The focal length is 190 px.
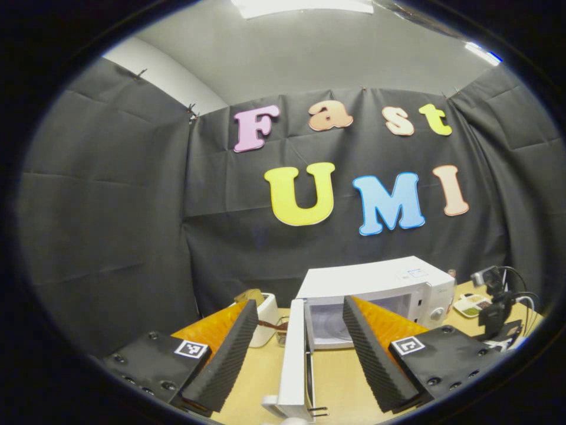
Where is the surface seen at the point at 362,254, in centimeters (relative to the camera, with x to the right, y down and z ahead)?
(36.2, 21.9, 78.5)

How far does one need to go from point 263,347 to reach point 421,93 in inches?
75.41

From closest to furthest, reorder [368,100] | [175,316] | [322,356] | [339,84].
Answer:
1. [322,356]
2. [175,316]
3. [368,100]
4. [339,84]

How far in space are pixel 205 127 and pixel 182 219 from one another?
2.291 ft

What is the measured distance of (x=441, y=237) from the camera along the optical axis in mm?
691

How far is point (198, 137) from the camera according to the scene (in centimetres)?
105.0

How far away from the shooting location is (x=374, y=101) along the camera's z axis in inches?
35.42

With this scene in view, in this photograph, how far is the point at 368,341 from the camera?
0.072 m

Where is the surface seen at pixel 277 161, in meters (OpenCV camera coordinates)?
(-0.029, -0.303, 0.956)

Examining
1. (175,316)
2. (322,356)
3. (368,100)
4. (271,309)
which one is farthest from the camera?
(368,100)

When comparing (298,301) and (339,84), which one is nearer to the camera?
(298,301)

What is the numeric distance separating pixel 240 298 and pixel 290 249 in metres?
0.361

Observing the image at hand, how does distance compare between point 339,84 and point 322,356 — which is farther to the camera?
point 339,84

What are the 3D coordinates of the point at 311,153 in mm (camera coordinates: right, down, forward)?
(145, -348, 933)

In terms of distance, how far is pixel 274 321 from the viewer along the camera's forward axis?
0.600 meters

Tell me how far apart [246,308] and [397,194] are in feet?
2.987

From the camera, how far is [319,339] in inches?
17.45

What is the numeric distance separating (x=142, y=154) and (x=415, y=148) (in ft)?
4.788

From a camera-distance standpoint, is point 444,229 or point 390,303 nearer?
point 390,303

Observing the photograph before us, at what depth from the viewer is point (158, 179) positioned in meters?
0.799

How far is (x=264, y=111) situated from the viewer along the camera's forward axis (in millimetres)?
1043

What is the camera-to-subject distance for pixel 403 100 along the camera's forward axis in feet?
2.813

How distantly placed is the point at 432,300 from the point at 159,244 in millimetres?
1061
